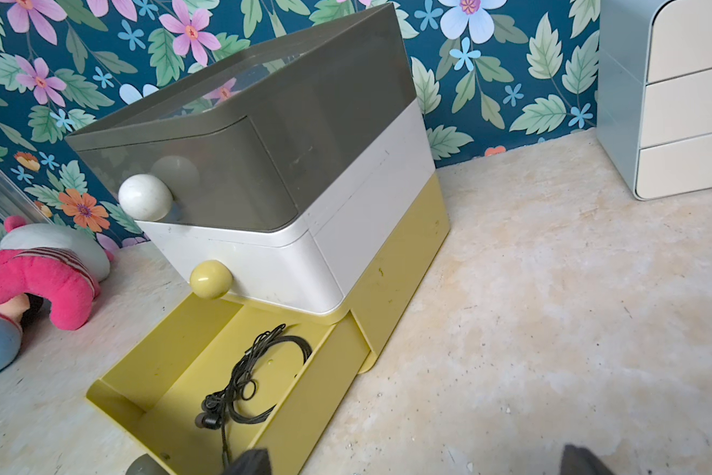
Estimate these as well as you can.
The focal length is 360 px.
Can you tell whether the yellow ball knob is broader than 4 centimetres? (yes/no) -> no
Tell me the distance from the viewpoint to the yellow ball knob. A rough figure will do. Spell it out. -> twenty-seven centimetres
